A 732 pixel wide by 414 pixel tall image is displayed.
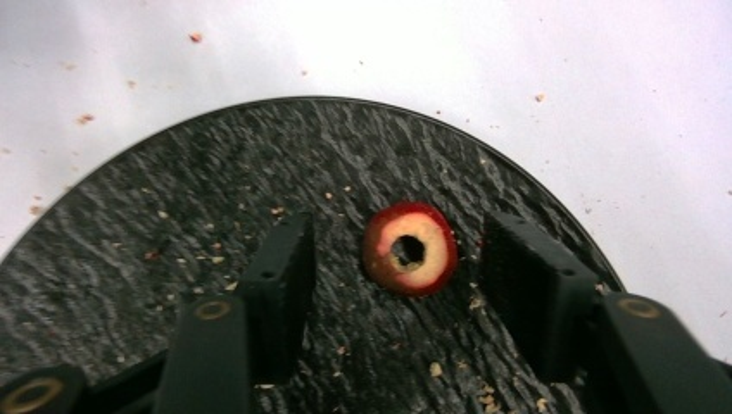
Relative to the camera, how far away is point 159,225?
4.82 inches

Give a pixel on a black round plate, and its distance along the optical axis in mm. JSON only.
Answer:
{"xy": [214, 199], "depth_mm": 126}

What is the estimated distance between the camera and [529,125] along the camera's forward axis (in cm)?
15.2

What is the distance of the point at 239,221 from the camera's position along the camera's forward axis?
127mm

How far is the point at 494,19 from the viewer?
16.3 cm

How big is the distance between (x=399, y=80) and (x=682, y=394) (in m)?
0.14

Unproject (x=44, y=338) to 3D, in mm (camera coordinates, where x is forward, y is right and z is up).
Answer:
(112, -97, -40)

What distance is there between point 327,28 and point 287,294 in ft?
0.42

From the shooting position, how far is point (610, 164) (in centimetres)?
15.0

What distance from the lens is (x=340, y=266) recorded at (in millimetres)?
127

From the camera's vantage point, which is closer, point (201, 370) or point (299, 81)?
point (201, 370)

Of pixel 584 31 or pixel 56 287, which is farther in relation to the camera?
pixel 584 31

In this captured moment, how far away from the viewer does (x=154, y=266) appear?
12.2 cm

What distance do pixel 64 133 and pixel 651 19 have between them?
25.1 cm

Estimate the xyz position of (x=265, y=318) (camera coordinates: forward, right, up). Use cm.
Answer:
(6.7, -1.8, -2.0)

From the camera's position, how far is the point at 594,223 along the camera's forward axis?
0.14 meters

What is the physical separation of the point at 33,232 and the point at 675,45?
254 mm

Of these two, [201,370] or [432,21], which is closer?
[201,370]
